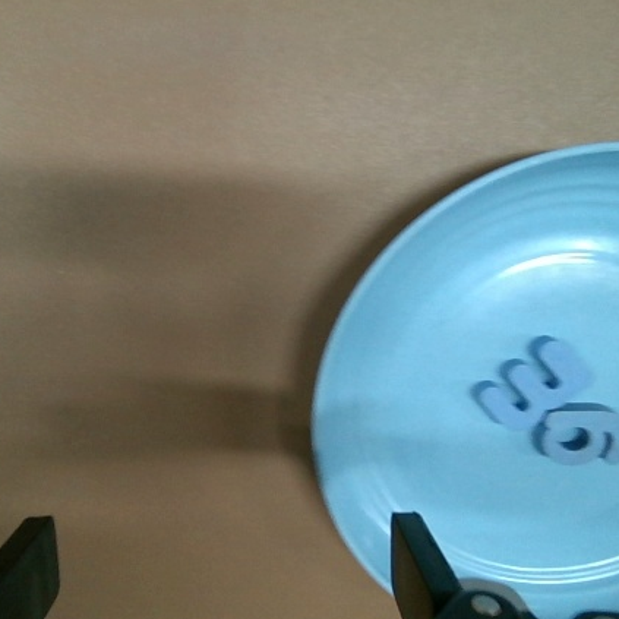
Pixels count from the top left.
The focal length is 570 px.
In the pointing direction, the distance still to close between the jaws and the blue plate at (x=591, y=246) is 51 mm.
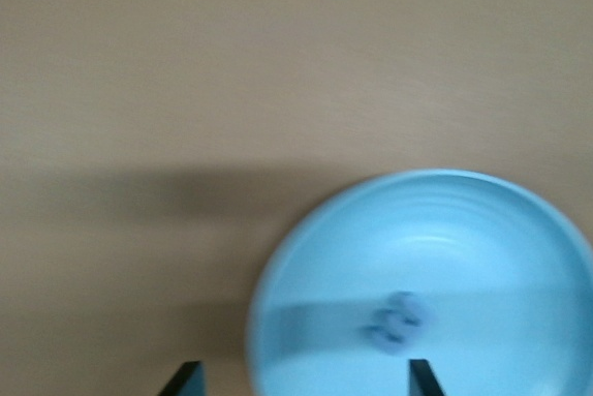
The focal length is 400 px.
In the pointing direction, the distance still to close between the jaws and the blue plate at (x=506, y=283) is 73 mm.
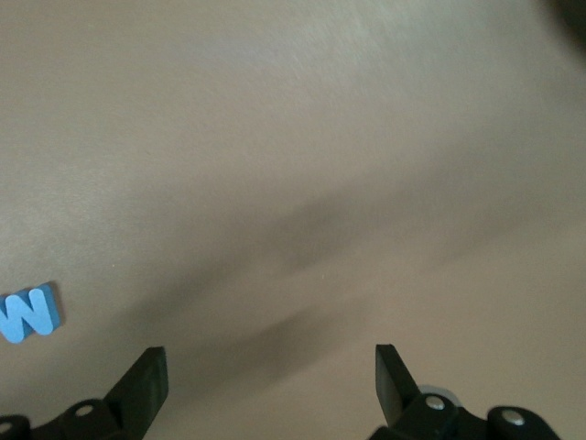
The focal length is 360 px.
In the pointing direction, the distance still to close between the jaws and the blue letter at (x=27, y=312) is 57 mm.
